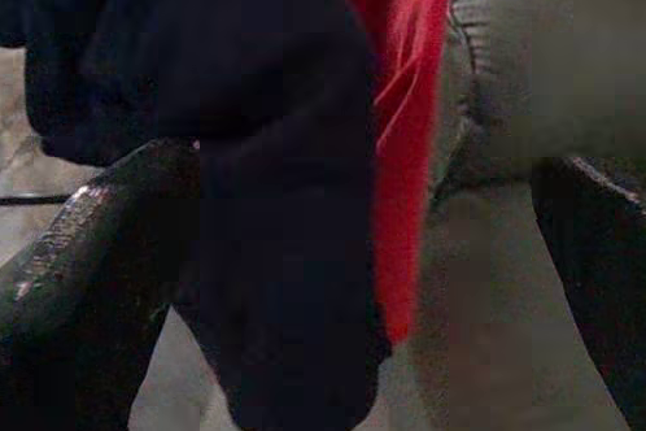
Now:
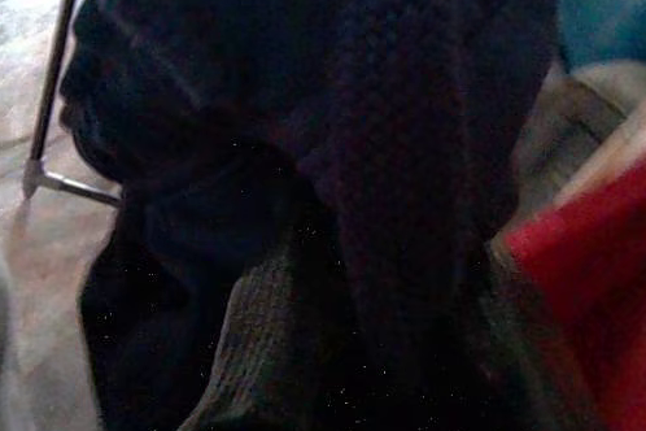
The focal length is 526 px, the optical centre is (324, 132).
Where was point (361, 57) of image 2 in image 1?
moved
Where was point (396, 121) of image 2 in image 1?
moved
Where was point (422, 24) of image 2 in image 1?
moved
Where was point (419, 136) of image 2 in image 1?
moved
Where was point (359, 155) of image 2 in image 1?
moved
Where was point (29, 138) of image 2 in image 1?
out of view
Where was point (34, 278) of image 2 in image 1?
out of view
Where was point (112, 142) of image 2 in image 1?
moved
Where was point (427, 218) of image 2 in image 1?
moved
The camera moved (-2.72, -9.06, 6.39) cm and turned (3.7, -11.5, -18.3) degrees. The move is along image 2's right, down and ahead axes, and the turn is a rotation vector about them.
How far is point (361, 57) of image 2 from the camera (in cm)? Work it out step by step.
Same point in image 1: it moved, so can't triangulate
Depth ≈ 5.6 cm
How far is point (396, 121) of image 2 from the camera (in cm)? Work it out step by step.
Same point in image 1: it moved, so can't triangulate
Depth ≈ 5.5 cm
